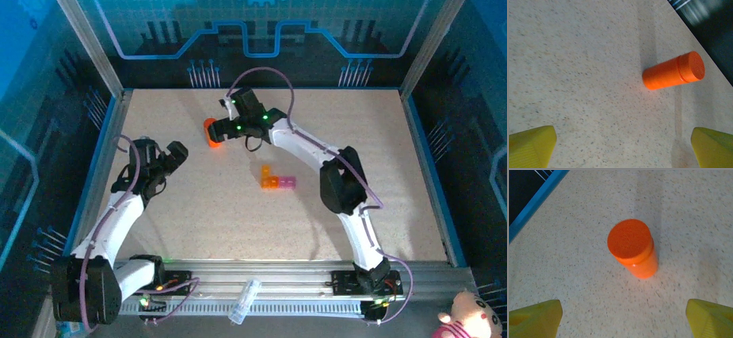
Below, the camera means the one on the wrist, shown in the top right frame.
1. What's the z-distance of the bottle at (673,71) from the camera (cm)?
23.5 centimeters
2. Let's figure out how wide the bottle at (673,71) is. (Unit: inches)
1.9 inches
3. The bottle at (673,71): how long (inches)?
4.7 inches
